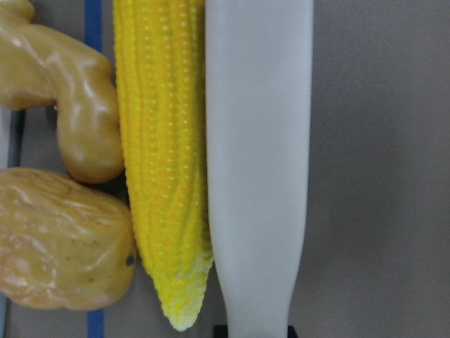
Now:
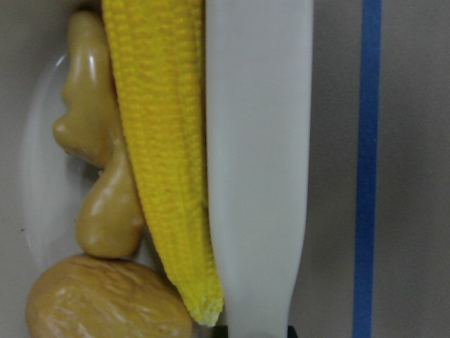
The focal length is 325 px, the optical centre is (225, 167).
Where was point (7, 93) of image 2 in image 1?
out of view
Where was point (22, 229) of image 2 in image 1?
out of view
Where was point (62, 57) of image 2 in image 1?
out of view
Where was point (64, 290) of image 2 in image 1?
out of view
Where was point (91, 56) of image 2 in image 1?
out of view
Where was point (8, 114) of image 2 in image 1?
out of view
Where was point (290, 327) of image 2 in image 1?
on the gripper
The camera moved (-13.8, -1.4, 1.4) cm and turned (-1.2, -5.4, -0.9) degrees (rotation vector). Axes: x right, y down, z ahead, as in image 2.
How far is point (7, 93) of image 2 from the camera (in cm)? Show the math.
Match in image 1: out of view, so can't triangulate
Estimated depth ≈ 18.2 cm
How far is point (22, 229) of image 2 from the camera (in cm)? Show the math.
Match in image 1: out of view, so can't triangulate
Estimated depth ≈ 20.3 cm
